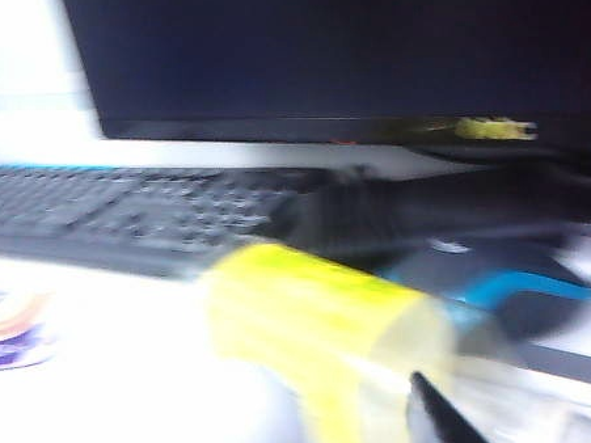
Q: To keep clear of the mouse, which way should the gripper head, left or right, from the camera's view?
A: left
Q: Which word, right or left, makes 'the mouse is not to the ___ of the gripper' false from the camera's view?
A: right
